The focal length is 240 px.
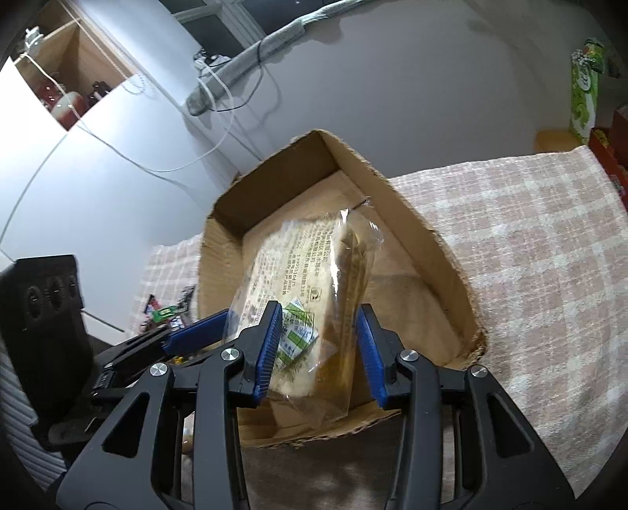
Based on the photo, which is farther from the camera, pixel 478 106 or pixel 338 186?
pixel 478 106

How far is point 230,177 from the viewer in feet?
2.50

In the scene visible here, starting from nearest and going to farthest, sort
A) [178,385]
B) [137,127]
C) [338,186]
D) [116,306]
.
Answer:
[178,385] < [338,186] < [116,306] < [137,127]

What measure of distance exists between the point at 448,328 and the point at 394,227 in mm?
89

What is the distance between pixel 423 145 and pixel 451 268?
0.59 metres

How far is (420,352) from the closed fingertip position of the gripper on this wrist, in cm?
7.4

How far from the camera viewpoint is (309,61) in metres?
0.43

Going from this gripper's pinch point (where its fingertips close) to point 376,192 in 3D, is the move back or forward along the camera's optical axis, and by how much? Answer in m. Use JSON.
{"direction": "forward", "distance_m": 0.051}

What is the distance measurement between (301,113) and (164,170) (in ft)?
1.31

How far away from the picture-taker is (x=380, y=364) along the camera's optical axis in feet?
0.24

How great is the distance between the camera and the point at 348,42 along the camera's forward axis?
1.232ft

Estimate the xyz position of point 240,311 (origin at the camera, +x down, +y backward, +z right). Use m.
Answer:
(0.038, -0.137, -0.045)

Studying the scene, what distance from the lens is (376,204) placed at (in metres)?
0.20

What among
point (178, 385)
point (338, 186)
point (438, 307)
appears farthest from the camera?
point (338, 186)

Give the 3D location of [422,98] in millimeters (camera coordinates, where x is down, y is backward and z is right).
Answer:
(-354, -452, 255)

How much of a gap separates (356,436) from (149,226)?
0.61 m

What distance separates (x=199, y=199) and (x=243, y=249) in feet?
1.51

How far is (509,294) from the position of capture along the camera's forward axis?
124 mm

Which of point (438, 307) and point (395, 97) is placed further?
point (395, 97)

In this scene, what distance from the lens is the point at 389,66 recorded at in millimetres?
406

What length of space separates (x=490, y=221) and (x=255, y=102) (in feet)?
2.02

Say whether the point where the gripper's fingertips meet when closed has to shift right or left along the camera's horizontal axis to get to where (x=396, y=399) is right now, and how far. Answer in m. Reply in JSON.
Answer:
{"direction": "right", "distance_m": 0.024}

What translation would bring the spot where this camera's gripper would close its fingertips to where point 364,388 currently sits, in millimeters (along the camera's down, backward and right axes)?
(58, -11, 31)

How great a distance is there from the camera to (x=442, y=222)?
181 millimetres

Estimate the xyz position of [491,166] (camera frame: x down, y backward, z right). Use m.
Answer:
(-0.078, -0.177, 0.169)

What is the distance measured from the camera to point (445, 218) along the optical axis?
181 mm
